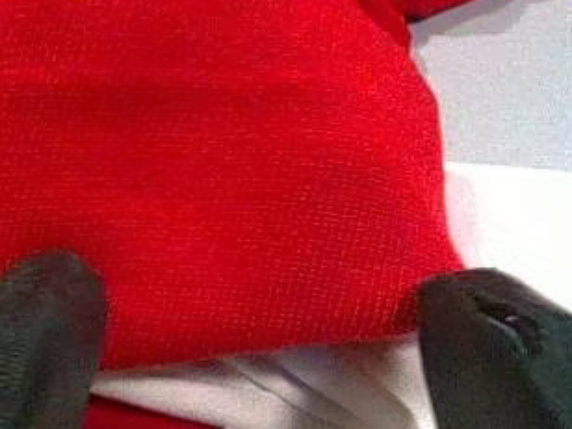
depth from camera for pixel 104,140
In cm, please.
Looking through the camera, pixel 104,140 is about 11.5 centimetres away.

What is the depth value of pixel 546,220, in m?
In this image, the depth of pixel 546,220 is roughly 0.147 metres.

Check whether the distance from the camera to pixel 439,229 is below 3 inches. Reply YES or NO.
NO

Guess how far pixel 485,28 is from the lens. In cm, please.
Pixel 485,28 is at a depth of 35.4 centimetres.

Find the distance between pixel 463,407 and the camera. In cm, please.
The camera is separated from pixel 463,407 by 9.2 centimetres.

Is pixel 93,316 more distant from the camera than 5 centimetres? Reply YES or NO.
YES

